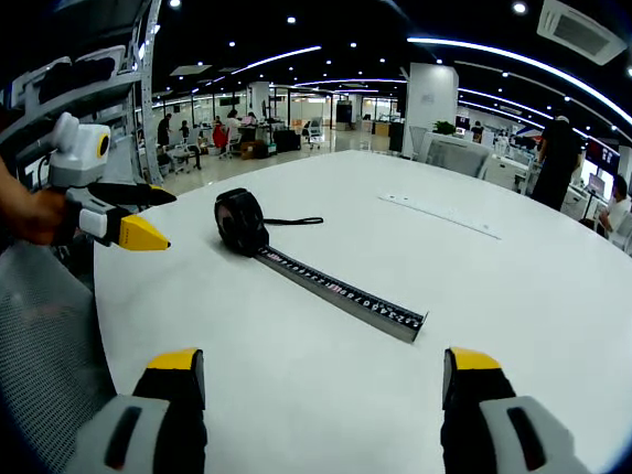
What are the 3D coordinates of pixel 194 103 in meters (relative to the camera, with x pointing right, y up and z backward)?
(-3.349, 3.666, -4.988)

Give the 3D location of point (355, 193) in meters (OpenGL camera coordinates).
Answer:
(0.094, 0.105, -0.546)

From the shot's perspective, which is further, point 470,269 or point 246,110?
point 246,110

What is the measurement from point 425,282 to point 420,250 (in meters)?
0.077

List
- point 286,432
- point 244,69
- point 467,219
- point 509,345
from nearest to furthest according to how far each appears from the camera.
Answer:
point 286,432
point 509,345
point 467,219
point 244,69

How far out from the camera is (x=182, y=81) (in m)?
4.281

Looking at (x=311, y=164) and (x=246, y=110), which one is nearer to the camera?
(x=311, y=164)

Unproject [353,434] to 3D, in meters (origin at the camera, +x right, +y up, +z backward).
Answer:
(0.025, -0.143, -0.122)

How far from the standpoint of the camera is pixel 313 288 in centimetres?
25.7

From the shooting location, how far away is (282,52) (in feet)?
13.043

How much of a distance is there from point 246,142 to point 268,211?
4.630m

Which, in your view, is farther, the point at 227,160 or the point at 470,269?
the point at 227,160

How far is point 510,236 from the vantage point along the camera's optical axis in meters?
0.375

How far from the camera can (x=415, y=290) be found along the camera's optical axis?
25.8cm

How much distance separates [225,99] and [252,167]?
3.299 meters

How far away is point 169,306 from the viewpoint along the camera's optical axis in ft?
0.748

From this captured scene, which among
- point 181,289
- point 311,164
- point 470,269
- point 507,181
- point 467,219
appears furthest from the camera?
point 507,181

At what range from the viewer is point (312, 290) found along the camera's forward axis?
0.259 meters

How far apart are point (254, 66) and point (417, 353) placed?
21.601 ft

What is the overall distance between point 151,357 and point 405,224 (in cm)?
43.4

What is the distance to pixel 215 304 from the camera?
238 millimetres

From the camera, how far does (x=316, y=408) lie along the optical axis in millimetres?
143

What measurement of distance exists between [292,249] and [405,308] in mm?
176
